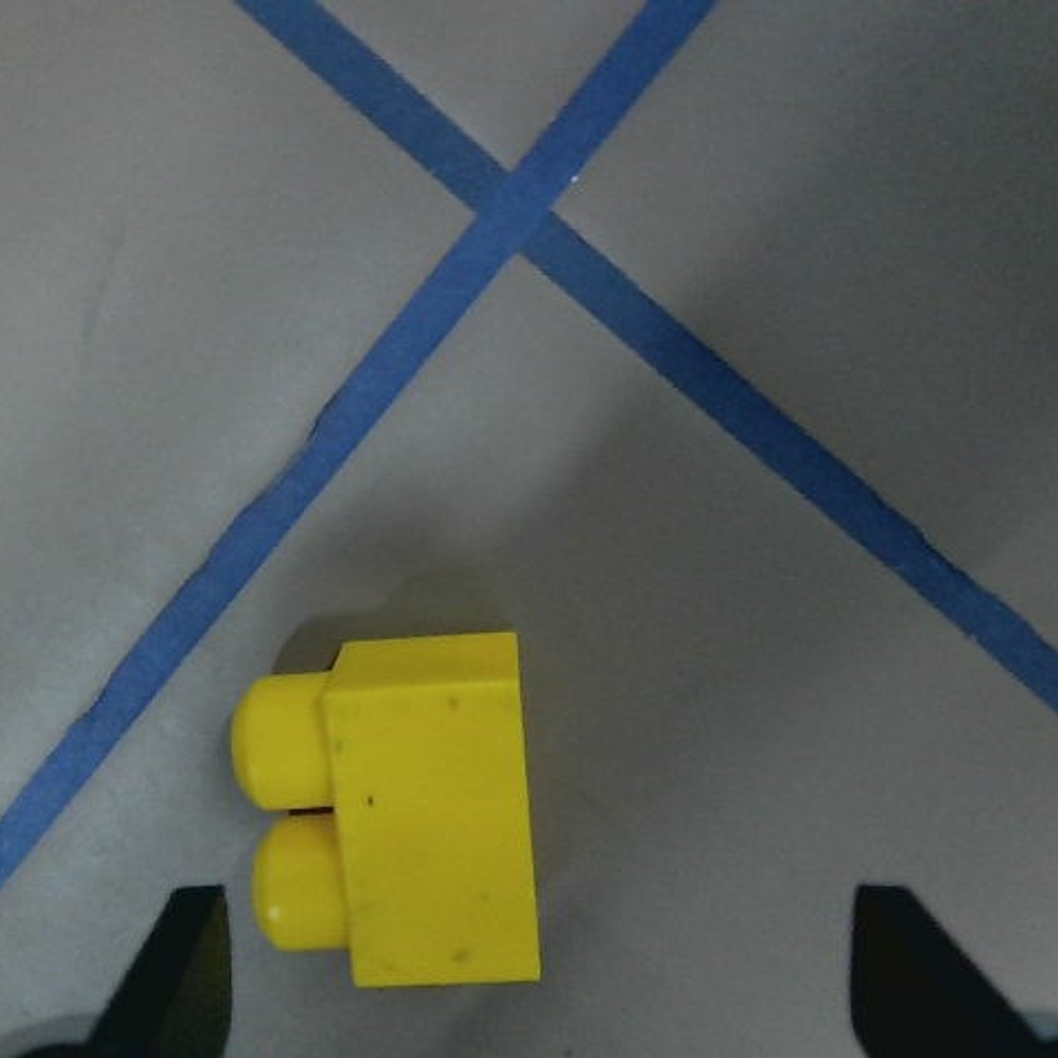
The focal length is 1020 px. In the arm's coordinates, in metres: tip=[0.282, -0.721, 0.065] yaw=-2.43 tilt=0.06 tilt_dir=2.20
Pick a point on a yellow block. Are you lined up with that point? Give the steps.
Yellow block: at (422, 783)
Going straight down, the gripper lands at: (537, 814)
Error right in the picture ≈ -0.021 m
Error up in the picture ≈ 0.006 m
Picture right, in the arm's axes = (cos(yaw), sin(yaw)) = (cos(-2.43), sin(-2.43)) = (-0.757, -0.653)
Picture up, in the arm's axes = (-sin(yaw), cos(yaw)) = (0.653, -0.757)
Move = error right × picture right + error up × picture up = -0.021 × (-0.757, -0.653) + 0.006 × (0.653, -0.757) = (0.020, 0.009) m
New position = tip + move = (0.282, -0.721) + (0.020, 0.009) = (0.302, -0.712) m
Length of the move = √(0.020² + 0.009²) = 0.022 m
Lined up (within 0.02 m)? 0.022 ≥ 0.02, so no
